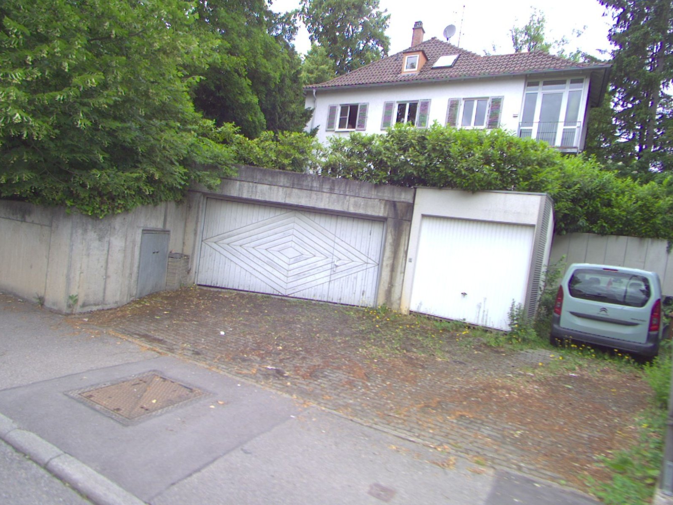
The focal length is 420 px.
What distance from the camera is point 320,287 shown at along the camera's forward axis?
10135 millimetres

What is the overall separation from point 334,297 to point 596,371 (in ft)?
17.7

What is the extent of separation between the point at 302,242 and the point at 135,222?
4075 millimetres

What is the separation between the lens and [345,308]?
9.87 metres

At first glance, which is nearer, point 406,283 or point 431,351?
point 431,351

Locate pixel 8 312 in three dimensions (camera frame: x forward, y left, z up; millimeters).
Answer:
(5986, 4940, -862)

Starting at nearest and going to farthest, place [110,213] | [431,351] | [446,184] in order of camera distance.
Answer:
[110,213] < [431,351] < [446,184]

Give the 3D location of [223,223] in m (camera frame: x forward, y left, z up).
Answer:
(10.00, 2.75, 0.68)

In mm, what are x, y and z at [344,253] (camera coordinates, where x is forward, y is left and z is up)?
(10158, -191, -19)

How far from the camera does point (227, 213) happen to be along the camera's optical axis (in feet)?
32.9

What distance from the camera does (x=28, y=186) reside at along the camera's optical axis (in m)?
5.38

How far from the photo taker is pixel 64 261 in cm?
605

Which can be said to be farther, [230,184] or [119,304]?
[230,184]

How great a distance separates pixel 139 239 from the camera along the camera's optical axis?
7.24 m

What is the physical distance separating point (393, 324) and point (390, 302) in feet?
4.22

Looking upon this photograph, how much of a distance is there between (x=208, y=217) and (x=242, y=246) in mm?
1068

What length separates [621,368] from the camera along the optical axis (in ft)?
24.6

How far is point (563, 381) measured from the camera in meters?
6.19

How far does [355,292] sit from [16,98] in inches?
292

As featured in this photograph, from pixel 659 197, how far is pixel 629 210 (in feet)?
2.67

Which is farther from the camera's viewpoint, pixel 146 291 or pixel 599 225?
pixel 599 225

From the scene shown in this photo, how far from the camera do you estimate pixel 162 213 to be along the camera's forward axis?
8.14 metres

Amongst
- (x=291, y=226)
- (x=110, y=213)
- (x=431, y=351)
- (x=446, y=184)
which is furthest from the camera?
(x=291, y=226)
